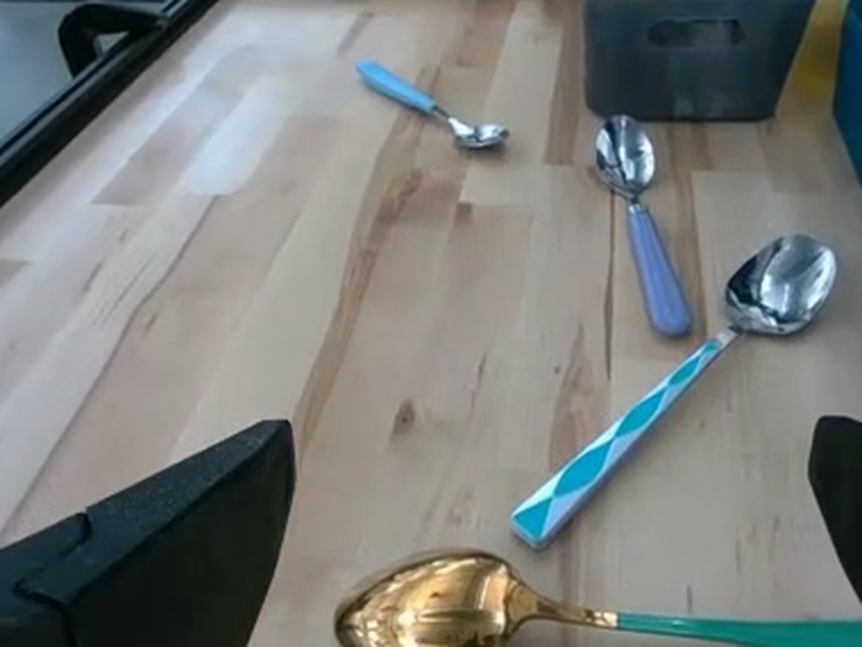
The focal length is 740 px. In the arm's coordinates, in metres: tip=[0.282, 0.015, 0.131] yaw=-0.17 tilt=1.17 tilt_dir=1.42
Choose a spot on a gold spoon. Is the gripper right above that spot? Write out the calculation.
Gold spoon: at (441, 609)
Where the gripper would land: below the picture
Offset right in the picture ≈ -0.034 m
Offset up in the picture ≈ 0.042 m
Picture right, in the arm's axes = (cos(yaw), sin(yaw)) = (cos(-0.17), sin(-0.17)) = (0.986, -0.169)
Picture up, in the arm's axes = (-sin(yaw), cos(yaw)) = (0.169, 0.986)
Move = offset right * picture right + offset up * picture up = -0.034 * (0.986, -0.169) + 0.042 * (0.169, 0.986) = (-0.026, 0.047) m
Target = tip + move = (0.282, 0.015) + (-0.026, 0.047) = (0.256, 0.062) m
Length of the move = sqrt((-0.026)^2 + 0.047^2) = 0.054 m
Lined up (within 0.02 m)? 0.054 >= 0.02, so no
